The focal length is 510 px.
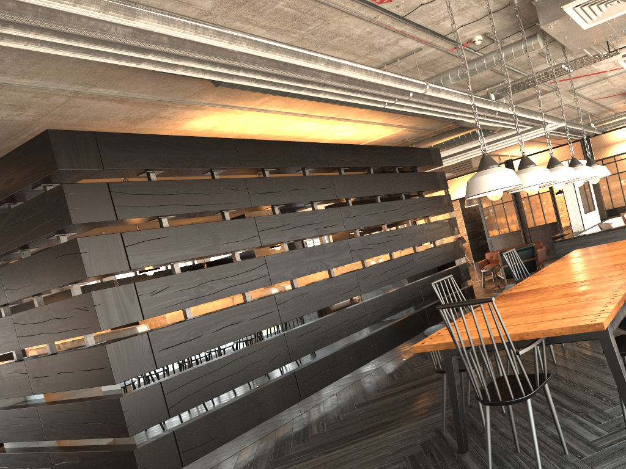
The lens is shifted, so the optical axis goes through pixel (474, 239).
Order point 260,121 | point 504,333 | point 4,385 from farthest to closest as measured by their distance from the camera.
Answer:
1. point 260,121
2. point 4,385
3. point 504,333

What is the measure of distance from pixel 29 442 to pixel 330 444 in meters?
2.74

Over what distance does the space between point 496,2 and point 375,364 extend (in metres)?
4.13

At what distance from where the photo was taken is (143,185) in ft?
13.1

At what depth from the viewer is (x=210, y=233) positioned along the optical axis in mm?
4431

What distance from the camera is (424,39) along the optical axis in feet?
14.8

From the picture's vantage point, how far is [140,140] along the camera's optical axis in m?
4.06

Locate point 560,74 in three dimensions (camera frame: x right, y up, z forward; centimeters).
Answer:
(102, 196, 603)

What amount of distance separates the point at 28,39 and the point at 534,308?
9.72 feet

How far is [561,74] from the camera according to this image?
6107 millimetres

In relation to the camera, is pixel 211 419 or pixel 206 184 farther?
pixel 206 184

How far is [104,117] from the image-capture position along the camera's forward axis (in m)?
4.49

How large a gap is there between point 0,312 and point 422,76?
7.38m

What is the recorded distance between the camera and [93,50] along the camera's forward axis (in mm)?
2640

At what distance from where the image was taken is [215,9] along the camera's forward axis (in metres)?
3.19

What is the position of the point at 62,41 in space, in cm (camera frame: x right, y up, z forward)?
(-197, 95, 243)

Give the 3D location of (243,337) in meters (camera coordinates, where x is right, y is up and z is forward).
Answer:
(-2.04, -0.87, 4.51)

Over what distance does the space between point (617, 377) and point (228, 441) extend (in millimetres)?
3295

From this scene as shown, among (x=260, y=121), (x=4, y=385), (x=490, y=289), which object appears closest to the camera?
(x=4, y=385)

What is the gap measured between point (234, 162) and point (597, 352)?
3820 millimetres

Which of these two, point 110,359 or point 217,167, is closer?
point 110,359

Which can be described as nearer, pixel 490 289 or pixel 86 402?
pixel 86 402

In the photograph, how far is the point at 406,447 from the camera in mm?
3534
